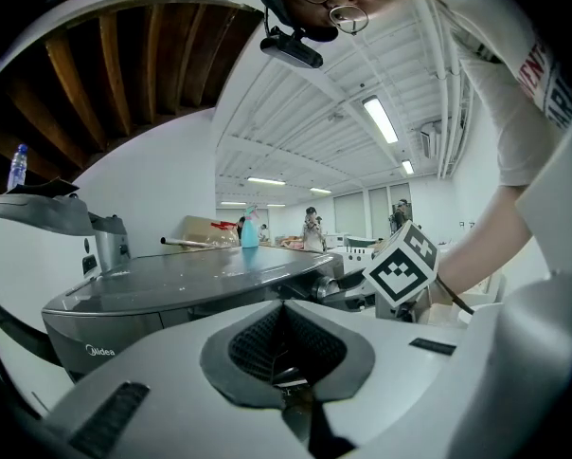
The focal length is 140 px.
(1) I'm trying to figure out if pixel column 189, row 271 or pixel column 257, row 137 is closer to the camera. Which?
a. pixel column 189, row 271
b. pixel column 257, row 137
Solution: a
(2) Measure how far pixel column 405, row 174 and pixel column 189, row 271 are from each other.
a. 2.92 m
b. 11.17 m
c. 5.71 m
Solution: c
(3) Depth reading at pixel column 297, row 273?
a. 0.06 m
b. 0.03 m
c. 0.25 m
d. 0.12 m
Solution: c
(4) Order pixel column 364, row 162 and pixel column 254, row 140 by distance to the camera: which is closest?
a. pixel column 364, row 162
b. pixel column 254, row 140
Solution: b
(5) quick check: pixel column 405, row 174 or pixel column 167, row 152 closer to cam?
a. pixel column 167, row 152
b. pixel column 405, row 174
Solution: a
